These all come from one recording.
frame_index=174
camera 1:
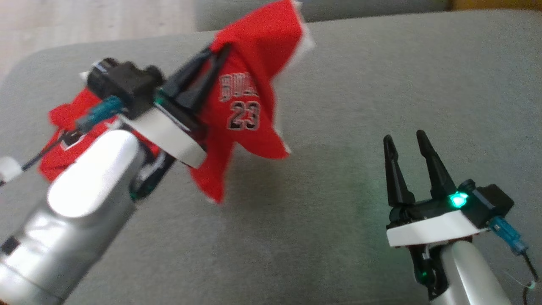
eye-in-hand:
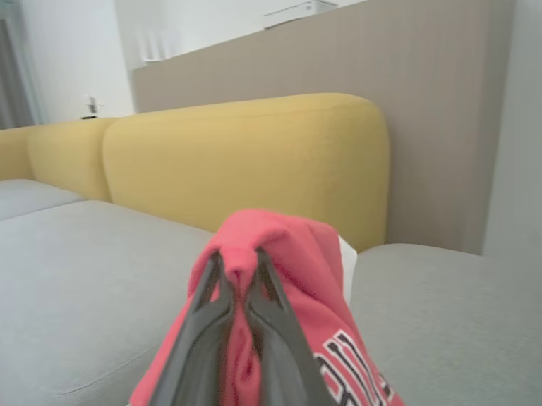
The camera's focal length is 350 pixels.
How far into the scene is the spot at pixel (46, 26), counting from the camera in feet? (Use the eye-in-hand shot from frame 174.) 7.4 ft
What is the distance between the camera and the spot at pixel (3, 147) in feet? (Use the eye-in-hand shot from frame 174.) 7.1 ft
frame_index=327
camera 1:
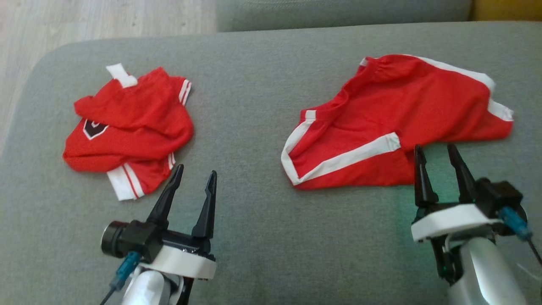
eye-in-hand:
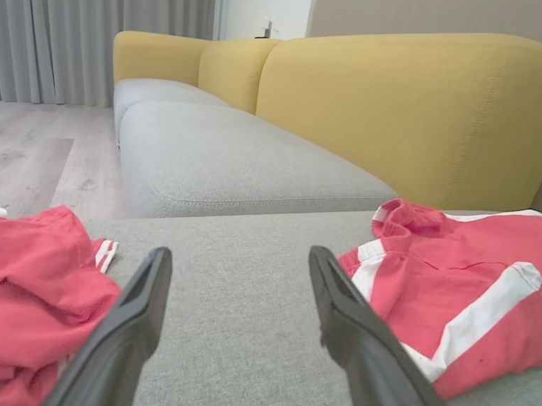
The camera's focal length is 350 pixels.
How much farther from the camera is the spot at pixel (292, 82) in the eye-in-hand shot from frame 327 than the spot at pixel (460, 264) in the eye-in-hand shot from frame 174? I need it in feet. 2.4 ft
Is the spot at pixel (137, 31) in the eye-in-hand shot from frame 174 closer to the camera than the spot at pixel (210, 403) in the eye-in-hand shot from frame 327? no
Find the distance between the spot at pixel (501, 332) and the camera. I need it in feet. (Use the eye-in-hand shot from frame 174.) 1.4 ft
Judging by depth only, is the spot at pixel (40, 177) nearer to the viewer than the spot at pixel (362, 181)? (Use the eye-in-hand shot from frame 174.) no
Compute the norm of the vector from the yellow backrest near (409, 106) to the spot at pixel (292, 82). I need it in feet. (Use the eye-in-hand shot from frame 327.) 2.0 ft
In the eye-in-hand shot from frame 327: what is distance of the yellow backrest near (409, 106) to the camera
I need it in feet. 2.8 ft
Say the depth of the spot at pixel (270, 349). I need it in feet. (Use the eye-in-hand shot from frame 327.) 0.7 ft
